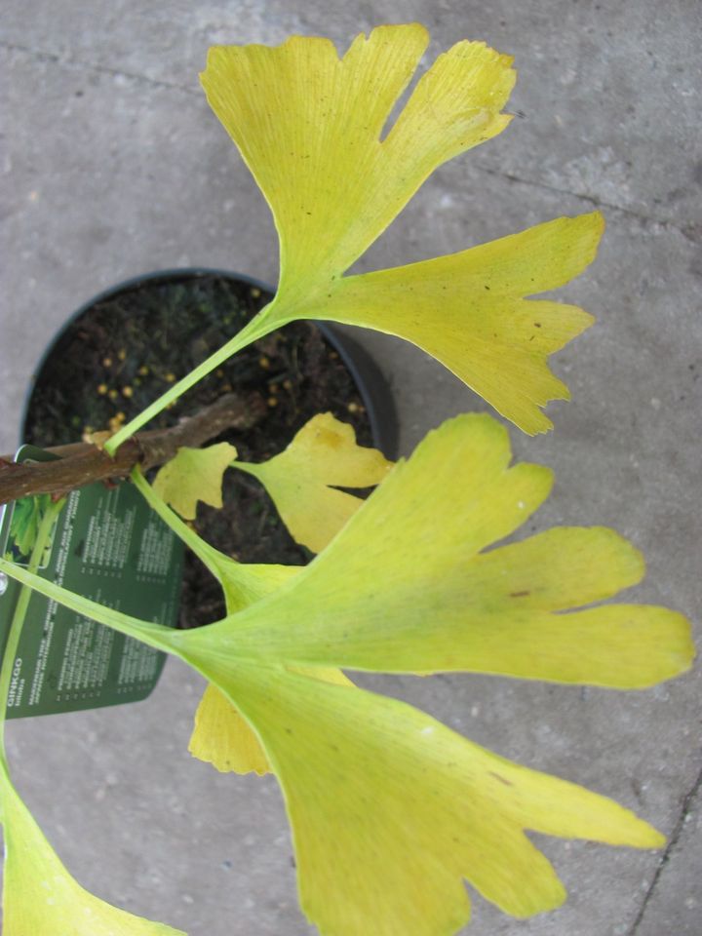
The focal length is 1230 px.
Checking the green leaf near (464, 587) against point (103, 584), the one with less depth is the green leaf near (464, 587).
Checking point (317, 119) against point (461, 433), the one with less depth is point (461, 433).
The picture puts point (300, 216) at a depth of 0.226 metres.
